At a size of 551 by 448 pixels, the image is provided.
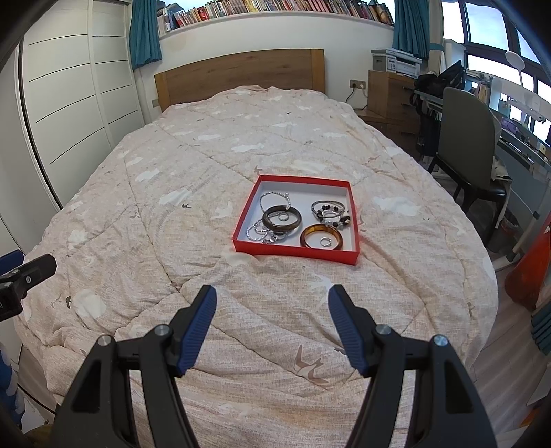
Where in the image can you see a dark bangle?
(281, 217)

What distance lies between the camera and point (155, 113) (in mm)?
1671

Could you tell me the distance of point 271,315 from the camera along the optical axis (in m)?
0.271

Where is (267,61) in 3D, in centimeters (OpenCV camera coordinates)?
(-4.7, -145.8, 137.5)

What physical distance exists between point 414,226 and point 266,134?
67.8cm

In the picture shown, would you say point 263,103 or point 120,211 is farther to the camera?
point 263,103

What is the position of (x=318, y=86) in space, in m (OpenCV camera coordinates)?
(0.401, -1.297, 1.527)

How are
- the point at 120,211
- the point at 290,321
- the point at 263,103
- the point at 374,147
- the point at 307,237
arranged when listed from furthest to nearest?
1. the point at 263,103
2. the point at 374,147
3. the point at 120,211
4. the point at 307,237
5. the point at 290,321

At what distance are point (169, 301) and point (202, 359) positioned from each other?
0.381 ft

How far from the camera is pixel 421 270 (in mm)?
284

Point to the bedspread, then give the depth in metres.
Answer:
[193, 262], 0.349 metres

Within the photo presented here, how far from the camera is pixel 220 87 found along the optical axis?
151.4 cm

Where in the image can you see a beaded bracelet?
(330,210)

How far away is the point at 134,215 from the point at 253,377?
1.535ft

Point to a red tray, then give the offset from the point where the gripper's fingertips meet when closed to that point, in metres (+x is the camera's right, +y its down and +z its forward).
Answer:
[355, 221], offset (0.146, -0.057, 0.229)

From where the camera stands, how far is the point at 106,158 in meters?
0.943

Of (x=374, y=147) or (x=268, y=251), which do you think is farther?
(x=374, y=147)

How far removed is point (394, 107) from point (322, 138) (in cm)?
121.3

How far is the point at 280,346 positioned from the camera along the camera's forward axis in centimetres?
23.0

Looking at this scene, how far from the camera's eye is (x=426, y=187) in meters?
0.450

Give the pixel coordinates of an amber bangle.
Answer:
(321, 236)

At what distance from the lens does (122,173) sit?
70.1 centimetres
